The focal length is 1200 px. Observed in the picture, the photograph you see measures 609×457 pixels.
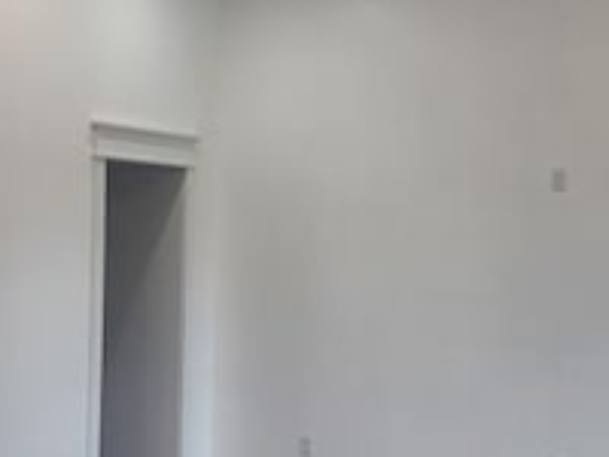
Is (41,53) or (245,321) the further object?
(245,321)

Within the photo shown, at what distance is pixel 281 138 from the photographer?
7095 mm

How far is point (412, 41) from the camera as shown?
6.73 metres

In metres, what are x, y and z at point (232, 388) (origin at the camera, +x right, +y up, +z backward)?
(-0.43, -0.96, -7.21)

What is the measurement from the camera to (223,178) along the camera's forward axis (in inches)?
286

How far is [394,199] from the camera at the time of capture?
6.76 m

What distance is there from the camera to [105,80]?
6279 mm

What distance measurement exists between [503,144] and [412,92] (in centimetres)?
61

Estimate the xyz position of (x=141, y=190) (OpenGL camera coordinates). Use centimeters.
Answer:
(-97, 23, -716)

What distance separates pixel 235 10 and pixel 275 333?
197 cm

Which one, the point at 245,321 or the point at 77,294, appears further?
the point at 245,321

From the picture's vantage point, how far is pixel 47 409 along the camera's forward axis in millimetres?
5889

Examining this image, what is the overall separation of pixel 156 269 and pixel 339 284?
3.58 feet

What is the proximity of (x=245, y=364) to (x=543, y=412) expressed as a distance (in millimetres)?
1824

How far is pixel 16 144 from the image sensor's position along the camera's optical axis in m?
5.67

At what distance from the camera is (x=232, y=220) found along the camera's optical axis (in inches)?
285

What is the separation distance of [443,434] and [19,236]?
256 cm

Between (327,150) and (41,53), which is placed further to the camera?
(327,150)

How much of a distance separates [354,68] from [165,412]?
7.48 feet

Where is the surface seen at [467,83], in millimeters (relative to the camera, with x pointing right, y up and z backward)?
(895, 795, -6568)

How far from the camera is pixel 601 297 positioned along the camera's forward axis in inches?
245
